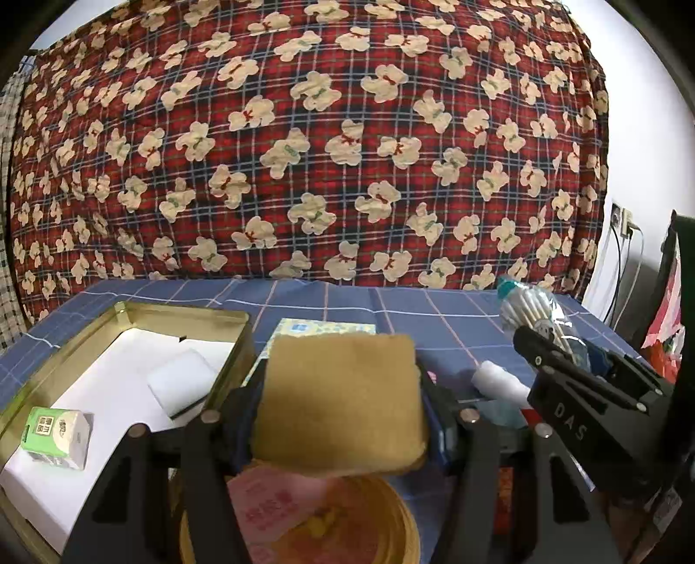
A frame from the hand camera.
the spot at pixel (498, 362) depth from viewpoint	11.0 inches
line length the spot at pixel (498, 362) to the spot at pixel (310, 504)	11.1 inches
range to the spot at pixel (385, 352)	4.1 inches
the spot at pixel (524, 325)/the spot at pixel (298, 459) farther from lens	the spot at pixel (524, 325)
